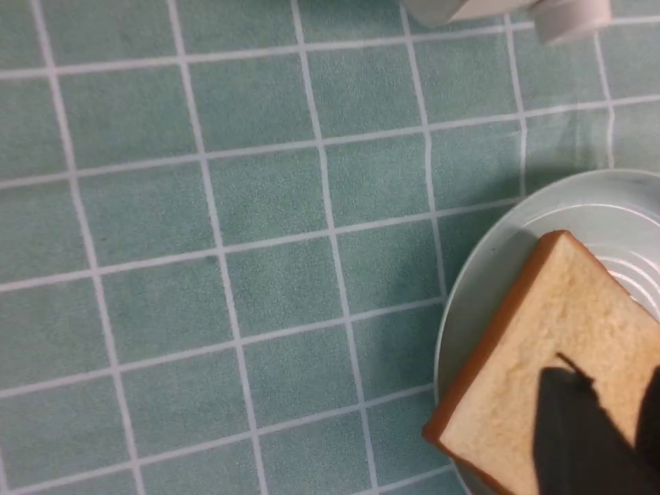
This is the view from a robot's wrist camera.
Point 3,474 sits 231 millimeters from the camera.
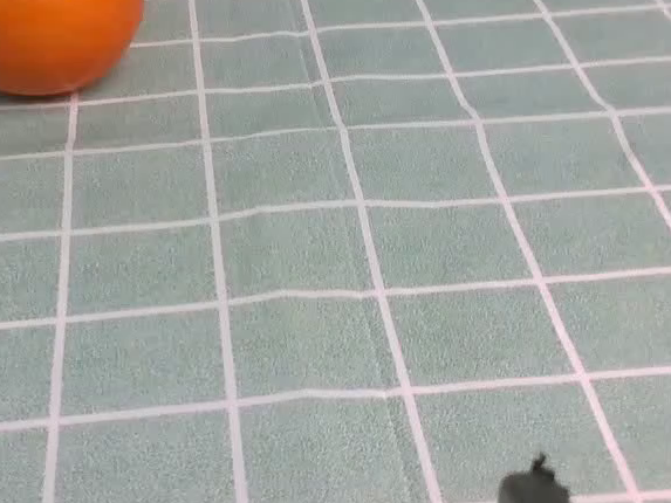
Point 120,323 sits 306 millimeters from the camera.
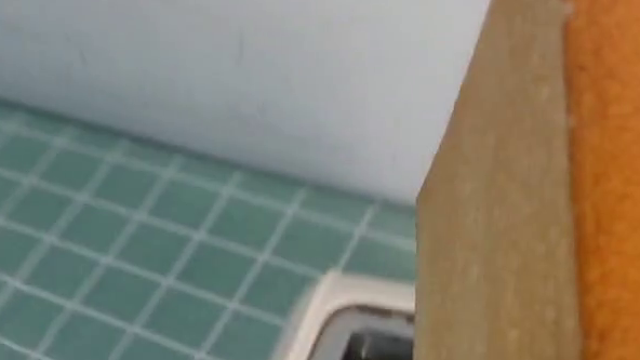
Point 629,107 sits 109 millimeters from the camera.
